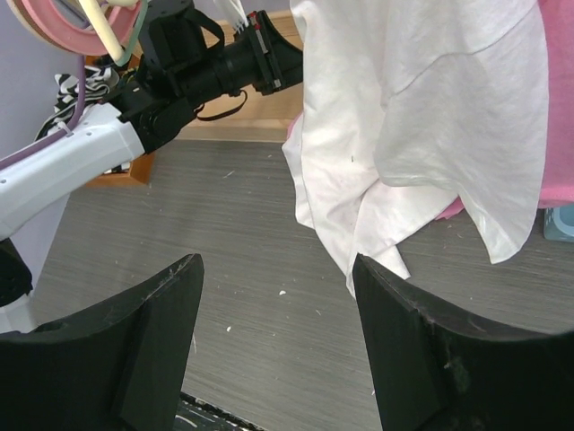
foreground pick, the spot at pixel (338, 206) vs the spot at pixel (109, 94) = spot at pixel (109, 94)
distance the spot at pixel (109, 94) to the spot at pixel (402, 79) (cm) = 35.4
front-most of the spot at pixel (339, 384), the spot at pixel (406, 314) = spot at pixel (406, 314)
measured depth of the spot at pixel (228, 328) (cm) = 56.1
